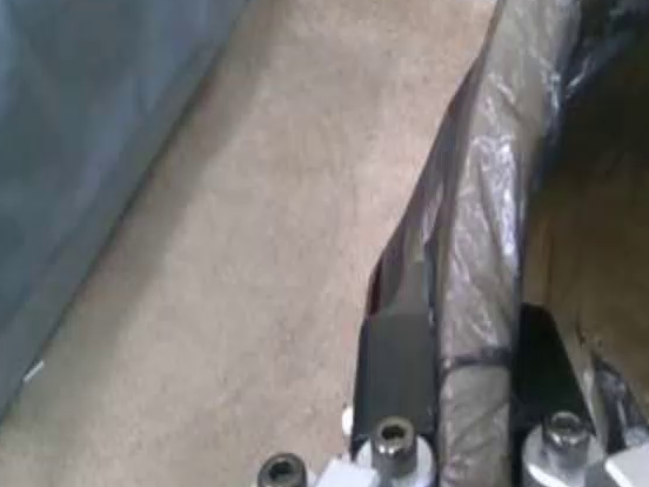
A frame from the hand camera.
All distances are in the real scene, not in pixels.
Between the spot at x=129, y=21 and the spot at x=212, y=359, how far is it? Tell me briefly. Looks like 26.7 centimetres.
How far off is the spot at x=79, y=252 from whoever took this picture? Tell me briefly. Maybe 67.5 centimetres.
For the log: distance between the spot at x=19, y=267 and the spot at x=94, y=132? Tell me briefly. Close to 11.9 centimetres.
